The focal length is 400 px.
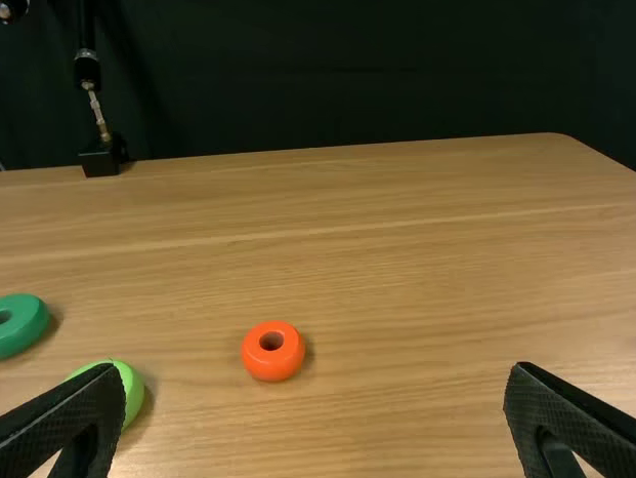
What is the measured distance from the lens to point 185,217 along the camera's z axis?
44.9cm

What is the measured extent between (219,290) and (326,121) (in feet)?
1.377

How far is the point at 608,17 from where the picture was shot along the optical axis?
62.9 centimetres

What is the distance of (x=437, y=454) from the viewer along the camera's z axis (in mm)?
225

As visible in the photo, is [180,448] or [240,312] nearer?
[180,448]

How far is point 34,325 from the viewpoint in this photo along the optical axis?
11.57 inches

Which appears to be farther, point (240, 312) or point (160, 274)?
point (160, 274)

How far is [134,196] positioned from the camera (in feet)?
1.628

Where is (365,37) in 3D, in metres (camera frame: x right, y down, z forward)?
(0.072, -0.310, 0.611)

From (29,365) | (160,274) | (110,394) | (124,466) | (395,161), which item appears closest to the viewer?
(110,394)

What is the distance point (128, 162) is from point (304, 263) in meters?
0.368

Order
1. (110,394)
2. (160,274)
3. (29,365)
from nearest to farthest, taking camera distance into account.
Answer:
1. (110,394)
2. (29,365)
3. (160,274)

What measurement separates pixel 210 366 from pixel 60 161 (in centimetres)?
58.4

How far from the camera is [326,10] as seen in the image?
0.587 metres

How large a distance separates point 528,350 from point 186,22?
601 mm

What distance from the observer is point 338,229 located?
1.387 feet

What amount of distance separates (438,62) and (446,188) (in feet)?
0.876

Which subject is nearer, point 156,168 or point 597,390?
point 597,390

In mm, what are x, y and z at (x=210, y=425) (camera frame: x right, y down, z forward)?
(-66, 114, 242)

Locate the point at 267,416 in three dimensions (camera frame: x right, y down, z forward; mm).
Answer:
(-31, 111, 246)

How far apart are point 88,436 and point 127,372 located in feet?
0.616

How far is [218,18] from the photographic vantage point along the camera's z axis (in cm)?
57.8

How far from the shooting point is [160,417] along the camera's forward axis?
0.246m
